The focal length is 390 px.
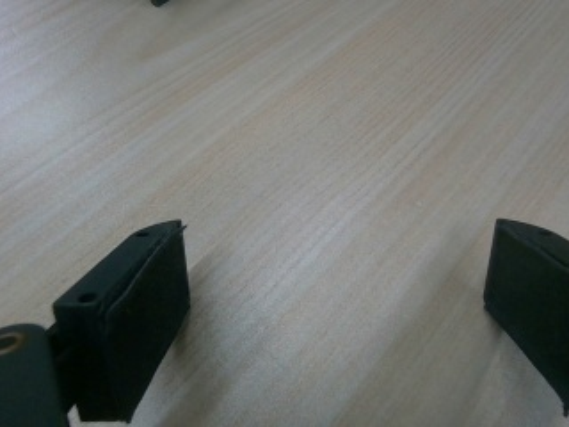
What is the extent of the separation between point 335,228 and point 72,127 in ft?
0.317

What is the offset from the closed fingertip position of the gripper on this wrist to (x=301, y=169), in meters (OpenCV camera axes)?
(-0.010, -0.021, 0.011)

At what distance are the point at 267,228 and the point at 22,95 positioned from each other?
106 mm

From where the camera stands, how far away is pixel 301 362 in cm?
9.5

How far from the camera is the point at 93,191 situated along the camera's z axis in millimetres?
122

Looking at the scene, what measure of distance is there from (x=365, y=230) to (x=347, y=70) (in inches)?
2.67

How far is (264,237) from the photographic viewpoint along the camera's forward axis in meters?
0.112

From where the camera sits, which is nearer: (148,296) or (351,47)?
(148,296)

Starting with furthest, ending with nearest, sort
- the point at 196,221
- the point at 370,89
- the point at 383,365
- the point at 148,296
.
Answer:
1. the point at 370,89
2. the point at 196,221
3. the point at 383,365
4. the point at 148,296

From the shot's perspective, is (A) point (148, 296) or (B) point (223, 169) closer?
(A) point (148, 296)

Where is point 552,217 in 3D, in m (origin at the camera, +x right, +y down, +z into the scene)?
(0.081, 0.001, 0.111)

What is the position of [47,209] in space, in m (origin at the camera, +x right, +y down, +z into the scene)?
(-0.071, -0.001, 0.120)

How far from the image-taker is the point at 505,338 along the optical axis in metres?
0.096

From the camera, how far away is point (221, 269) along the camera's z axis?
0.355 feet

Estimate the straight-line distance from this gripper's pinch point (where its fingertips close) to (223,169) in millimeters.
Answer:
43

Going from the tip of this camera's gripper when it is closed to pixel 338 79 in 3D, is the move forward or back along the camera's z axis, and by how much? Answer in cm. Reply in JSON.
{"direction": "forward", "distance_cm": 3.0}

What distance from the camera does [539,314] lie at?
0.228 ft

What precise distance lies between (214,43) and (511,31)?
0.399ft

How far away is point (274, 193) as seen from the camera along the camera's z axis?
120 millimetres

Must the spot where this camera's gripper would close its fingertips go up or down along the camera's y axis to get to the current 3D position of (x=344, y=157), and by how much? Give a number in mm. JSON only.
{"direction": "up", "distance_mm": 26}

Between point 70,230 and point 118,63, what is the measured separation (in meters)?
0.072

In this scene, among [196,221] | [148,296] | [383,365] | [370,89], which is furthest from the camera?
[370,89]

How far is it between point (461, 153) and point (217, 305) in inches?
3.55

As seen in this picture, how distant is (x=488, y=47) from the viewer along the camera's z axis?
0.489ft

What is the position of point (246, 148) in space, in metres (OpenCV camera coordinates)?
(-0.012, -0.021, 0.128)

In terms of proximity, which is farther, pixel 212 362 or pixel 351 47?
pixel 351 47

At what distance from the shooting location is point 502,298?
0.278ft
